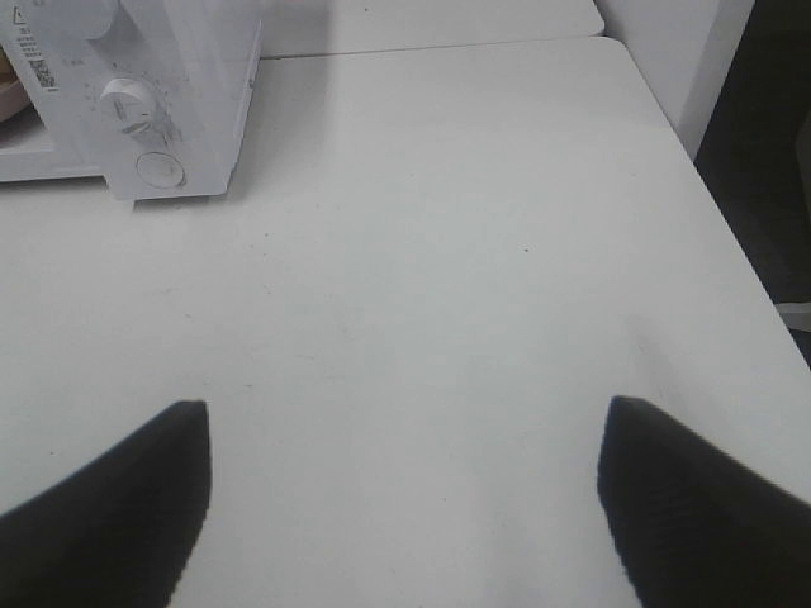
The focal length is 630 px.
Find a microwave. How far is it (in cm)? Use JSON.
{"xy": [166, 88], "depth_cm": 45.2}
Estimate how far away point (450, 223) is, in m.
0.517
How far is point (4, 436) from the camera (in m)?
0.406
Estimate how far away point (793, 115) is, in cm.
182.3
